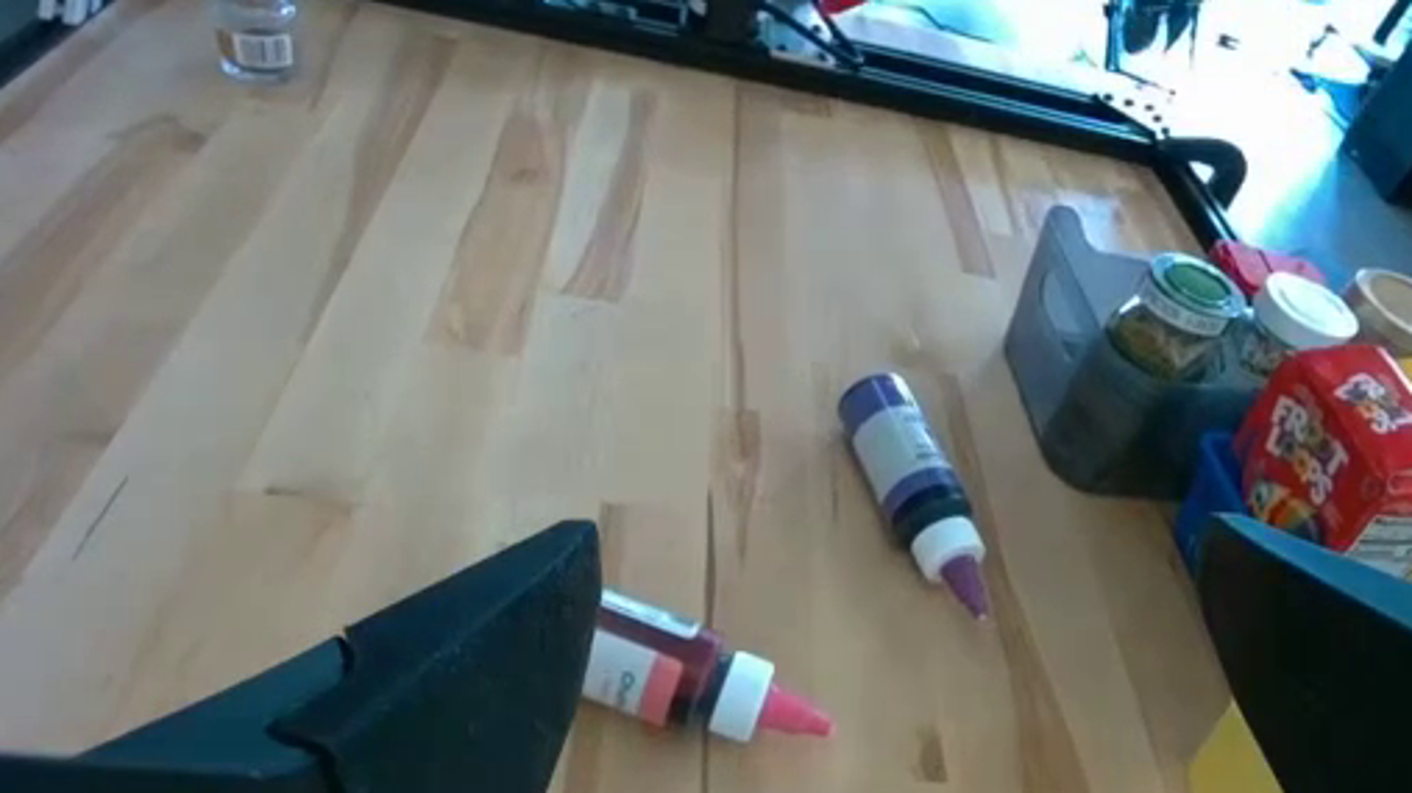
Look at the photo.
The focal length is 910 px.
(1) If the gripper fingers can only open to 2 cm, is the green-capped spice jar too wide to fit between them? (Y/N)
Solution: Y
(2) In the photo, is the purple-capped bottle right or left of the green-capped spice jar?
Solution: left
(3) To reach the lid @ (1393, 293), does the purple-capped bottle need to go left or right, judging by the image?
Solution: right
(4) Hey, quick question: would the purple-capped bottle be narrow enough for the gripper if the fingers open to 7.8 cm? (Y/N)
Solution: Y
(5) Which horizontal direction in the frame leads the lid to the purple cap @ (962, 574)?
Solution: left
